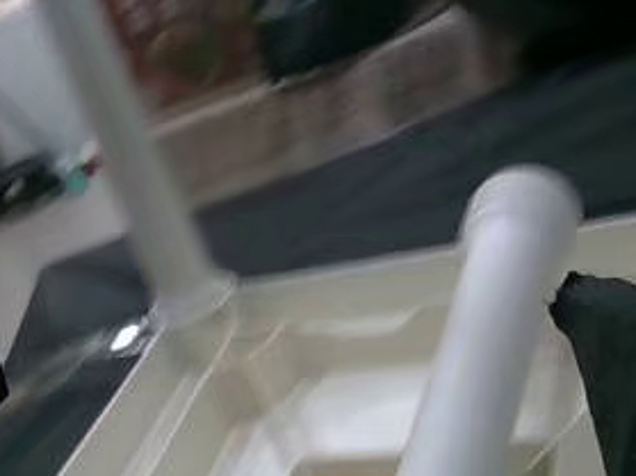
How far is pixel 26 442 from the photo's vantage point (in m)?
0.54

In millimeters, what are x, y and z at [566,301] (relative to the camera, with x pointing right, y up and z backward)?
(28, -7, -108)

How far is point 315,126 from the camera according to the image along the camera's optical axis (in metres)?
1.15

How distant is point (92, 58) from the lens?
0.48m

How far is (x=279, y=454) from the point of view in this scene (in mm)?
429

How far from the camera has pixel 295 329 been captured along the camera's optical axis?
0.50 metres

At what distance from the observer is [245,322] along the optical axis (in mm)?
526

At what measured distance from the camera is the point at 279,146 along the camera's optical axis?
1.15 meters

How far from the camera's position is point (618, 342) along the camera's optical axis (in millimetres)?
96

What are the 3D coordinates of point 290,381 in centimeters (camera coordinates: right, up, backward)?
(-1.5, -7.4, -48.0)

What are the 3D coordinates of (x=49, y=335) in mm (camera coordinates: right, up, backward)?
(-198, -72, -667)

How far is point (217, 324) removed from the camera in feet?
1.72
